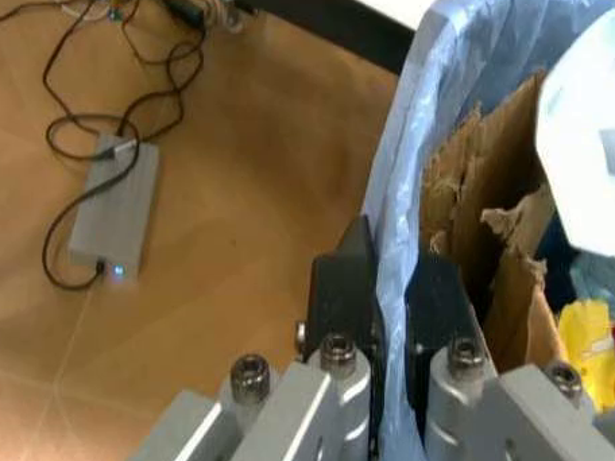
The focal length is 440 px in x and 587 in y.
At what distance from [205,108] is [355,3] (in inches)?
40.03

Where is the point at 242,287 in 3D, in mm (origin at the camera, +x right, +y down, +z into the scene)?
(-155, 103, 1058)

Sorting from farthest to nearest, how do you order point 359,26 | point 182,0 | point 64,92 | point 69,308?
point 182,0
point 64,92
point 69,308
point 359,26

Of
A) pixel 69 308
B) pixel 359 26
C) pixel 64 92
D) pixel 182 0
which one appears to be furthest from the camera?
pixel 182 0

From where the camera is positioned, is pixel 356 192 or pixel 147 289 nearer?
pixel 147 289

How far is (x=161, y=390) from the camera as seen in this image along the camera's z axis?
2.989 ft

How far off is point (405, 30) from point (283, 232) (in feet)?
2.835

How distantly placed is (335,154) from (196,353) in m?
0.617

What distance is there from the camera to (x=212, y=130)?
4.042ft

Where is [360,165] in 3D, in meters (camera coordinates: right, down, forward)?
(0.165, -0.150, 1.335)

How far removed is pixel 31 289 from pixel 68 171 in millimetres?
234

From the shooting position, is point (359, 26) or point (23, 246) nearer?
point (359, 26)

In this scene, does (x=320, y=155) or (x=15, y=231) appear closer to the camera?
(x=15, y=231)

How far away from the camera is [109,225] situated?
99.0cm

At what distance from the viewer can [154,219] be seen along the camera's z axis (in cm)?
107.1

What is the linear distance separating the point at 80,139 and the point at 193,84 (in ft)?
1.066

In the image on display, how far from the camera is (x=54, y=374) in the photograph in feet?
2.867

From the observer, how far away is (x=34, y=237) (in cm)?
97.5

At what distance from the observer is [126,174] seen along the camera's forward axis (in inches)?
41.52

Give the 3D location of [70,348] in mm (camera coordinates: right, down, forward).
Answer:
(-470, 177, 901)

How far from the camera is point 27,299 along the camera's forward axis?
0.919m

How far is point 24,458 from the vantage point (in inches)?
31.66

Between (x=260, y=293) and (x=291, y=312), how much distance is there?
8.2 cm
